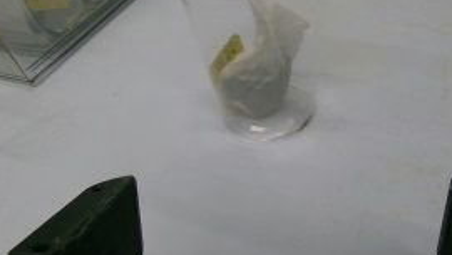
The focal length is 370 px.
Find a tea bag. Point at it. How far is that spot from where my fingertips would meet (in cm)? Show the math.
Where the fingertips would meet: at (287, 203), depth ≈ 11.2 cm
Tea bag: at (253, 78), depth ≈ 16.8 cm
Ahead = object depth - fingertip depth = 16.8 - 11.2 = 5.6 cm
Right of the fingertips ≈ -1.1 cm
Down from the fingertips ≈ -5.5 cm
Straight-line distance = √(ahead² + right² + down²) = √(5.6² + (-1.1)² + (-5.5)²) = 7.9 cm
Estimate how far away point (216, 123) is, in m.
0.193
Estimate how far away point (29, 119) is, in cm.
21.3
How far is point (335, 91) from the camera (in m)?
0.197
